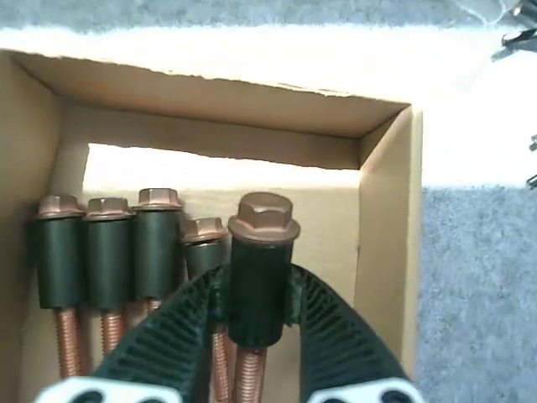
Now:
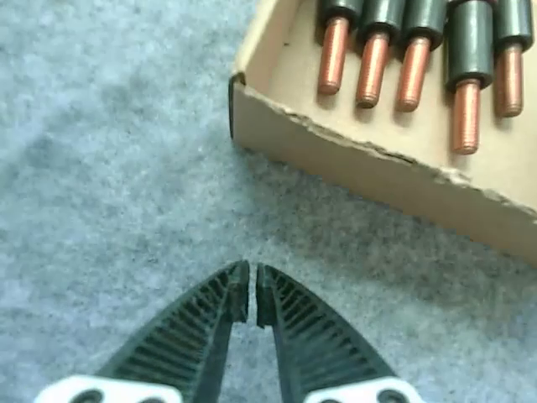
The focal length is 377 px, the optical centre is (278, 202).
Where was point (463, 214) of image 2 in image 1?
out of view
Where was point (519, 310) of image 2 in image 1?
out of view
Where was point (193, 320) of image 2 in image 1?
on the gripper
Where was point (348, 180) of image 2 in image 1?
out of view
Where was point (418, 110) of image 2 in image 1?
hidden
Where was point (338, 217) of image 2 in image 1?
out of view
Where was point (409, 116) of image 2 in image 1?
hidden
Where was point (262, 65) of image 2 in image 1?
out of view
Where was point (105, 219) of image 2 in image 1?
out of view
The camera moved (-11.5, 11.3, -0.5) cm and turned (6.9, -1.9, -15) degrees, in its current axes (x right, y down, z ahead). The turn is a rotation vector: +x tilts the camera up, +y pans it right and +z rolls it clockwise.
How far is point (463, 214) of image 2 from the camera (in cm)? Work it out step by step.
Same point in image 1: out of view, so can't triangulate
Depth ≈ 13.3 cm
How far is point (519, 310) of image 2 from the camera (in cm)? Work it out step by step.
Same point in image 1: out of view, so can't triangulate
Depth ≈ 15.4 cm
